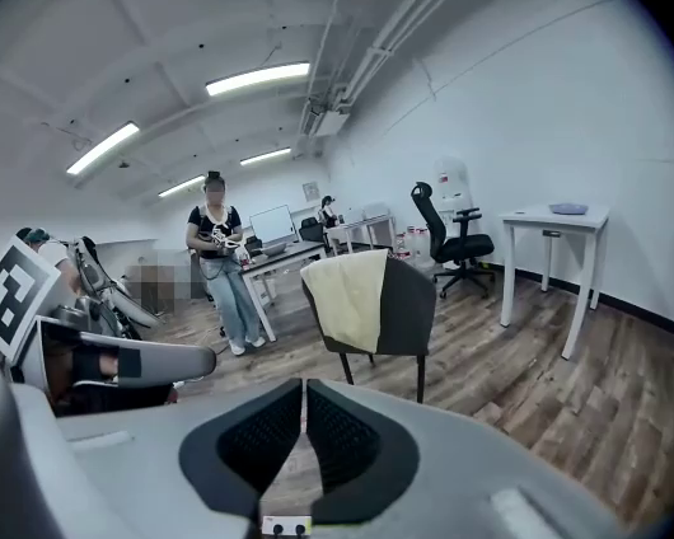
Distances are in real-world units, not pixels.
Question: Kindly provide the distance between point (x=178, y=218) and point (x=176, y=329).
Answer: 3.4 m

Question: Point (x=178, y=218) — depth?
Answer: 4.2 m

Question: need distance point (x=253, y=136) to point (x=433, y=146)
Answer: 3.8 m

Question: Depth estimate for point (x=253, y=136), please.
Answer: 3.8 m

